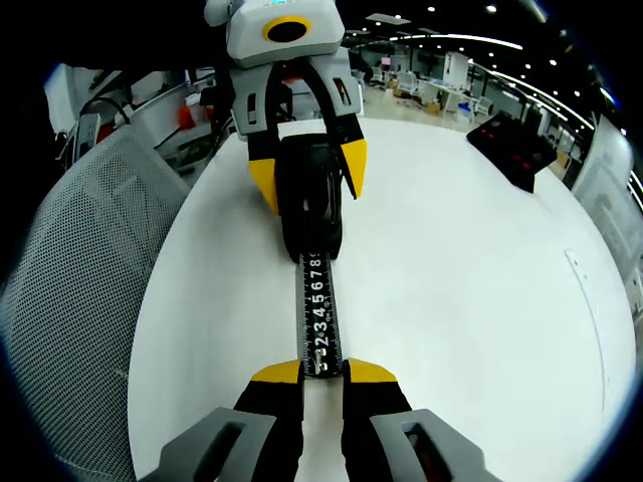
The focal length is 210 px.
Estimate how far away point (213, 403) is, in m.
0.102
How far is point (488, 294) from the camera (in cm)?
14.1
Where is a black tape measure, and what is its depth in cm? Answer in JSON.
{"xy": [323, 360], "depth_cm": 11.3}
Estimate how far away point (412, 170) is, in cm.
27.4
